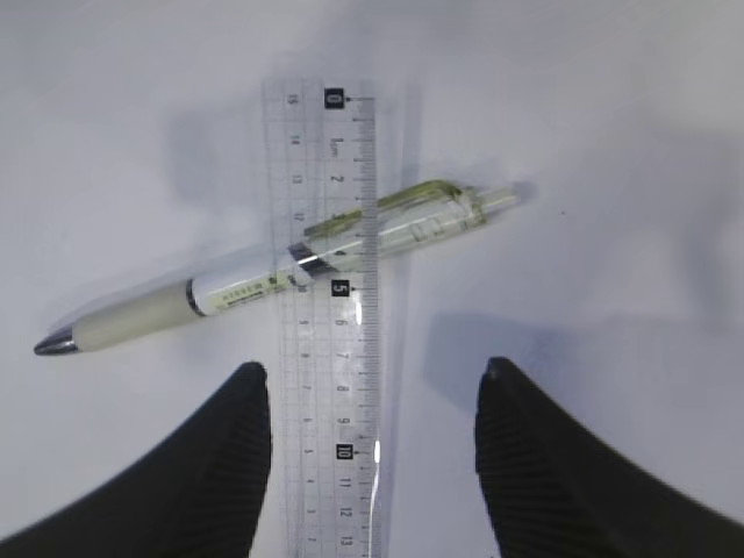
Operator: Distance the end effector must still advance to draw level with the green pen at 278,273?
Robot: 44 millimeters
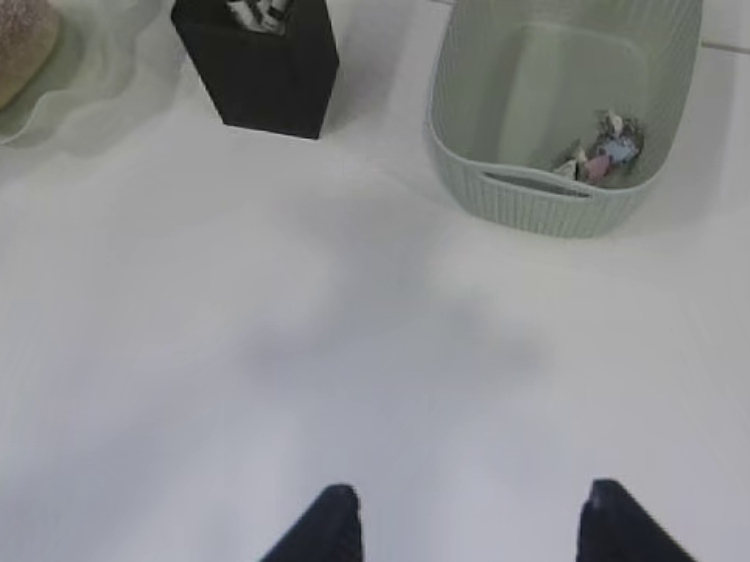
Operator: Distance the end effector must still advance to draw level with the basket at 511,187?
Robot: 358 millimeters
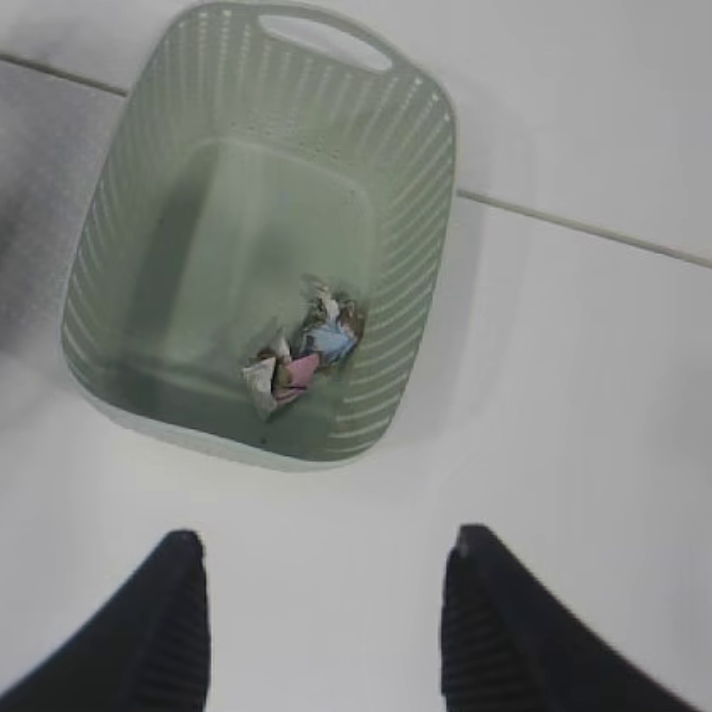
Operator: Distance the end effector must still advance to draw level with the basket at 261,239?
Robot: 358 millimeters
